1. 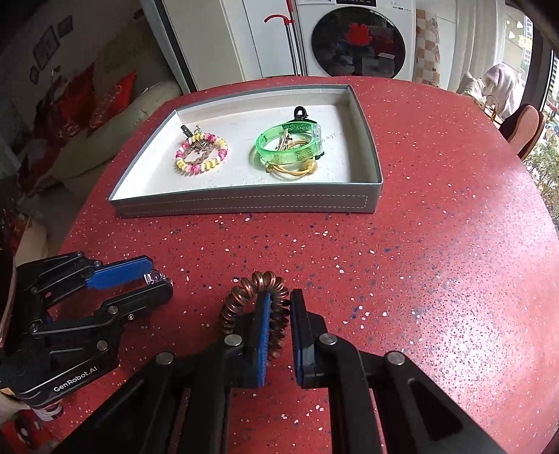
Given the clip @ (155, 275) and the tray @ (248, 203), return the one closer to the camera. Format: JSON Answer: {"answer": "clip"}
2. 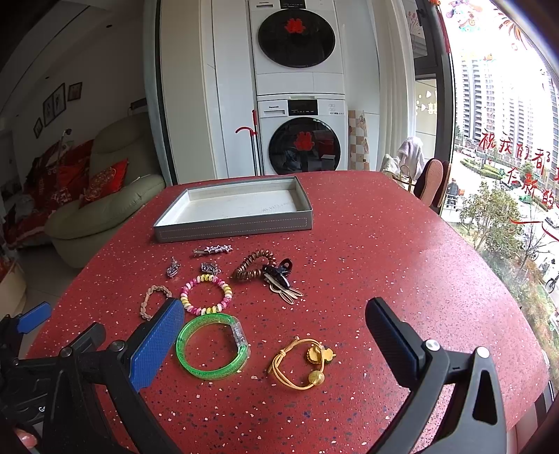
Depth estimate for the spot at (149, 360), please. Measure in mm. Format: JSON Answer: {"answer_mm": 65}
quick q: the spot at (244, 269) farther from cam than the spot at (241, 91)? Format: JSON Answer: {"answer": false}
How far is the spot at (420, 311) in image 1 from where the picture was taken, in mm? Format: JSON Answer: {"answer_mm": 130}
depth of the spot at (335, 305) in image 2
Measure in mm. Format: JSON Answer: {"answer_mm": 228}
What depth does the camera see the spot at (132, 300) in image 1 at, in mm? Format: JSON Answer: {"answer_mm": 116}
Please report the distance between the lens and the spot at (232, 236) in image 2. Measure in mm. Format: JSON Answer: {"answer_mm": 372}
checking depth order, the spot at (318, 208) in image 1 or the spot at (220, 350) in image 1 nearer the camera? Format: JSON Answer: {"answer": "spot at (220, 350) in image 1"}
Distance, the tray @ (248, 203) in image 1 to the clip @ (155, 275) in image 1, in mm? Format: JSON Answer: {"answer_mm": 99}
